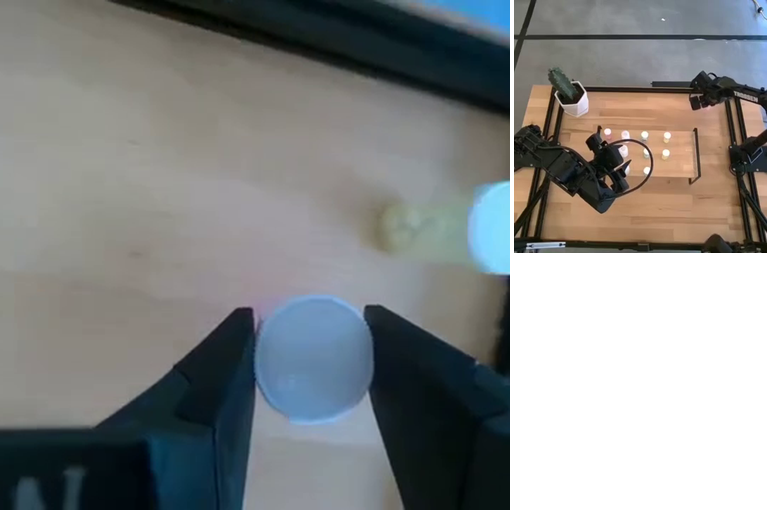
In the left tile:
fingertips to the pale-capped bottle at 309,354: 0.015 m
